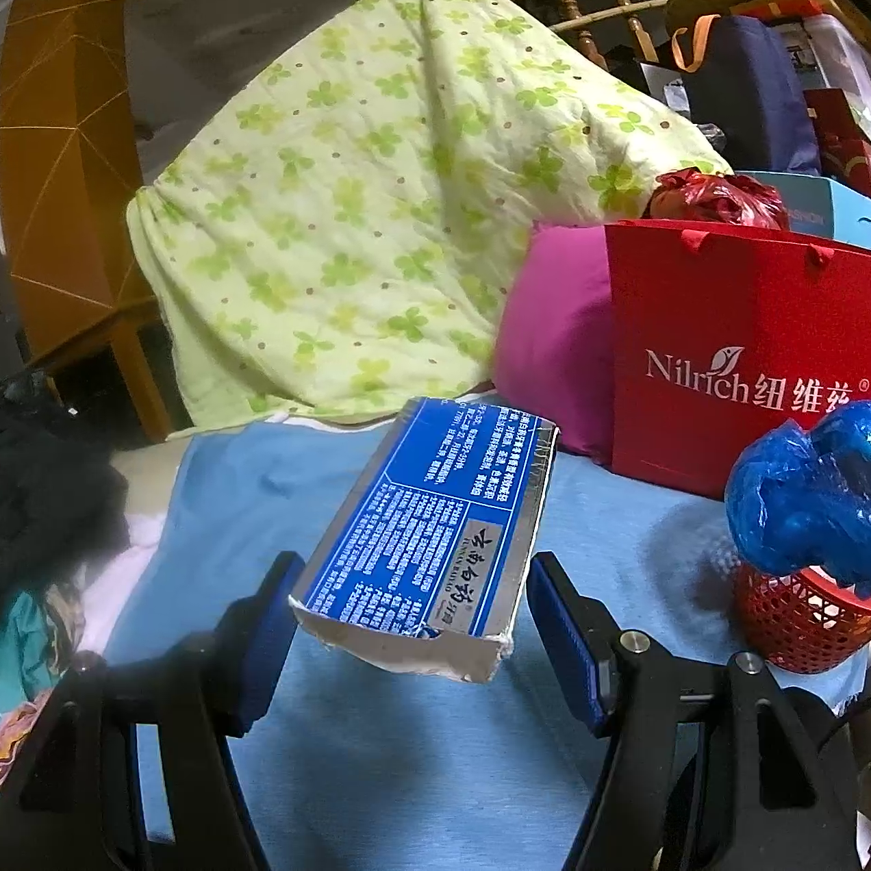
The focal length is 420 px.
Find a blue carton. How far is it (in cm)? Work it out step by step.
Pixel: (426, 535)
Edges: (338, 509), (532, 558)
Size in the image = √((532 - 338)² + (558 - 509)²) = 200 px
Actual size ≈ 5.6 cm
Depth = focal length × actual size / size in the image = 420 × 5.6 / 200 = 11.8 cm
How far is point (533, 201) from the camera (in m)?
0.745
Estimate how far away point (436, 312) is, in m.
1.045
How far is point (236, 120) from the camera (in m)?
0.857
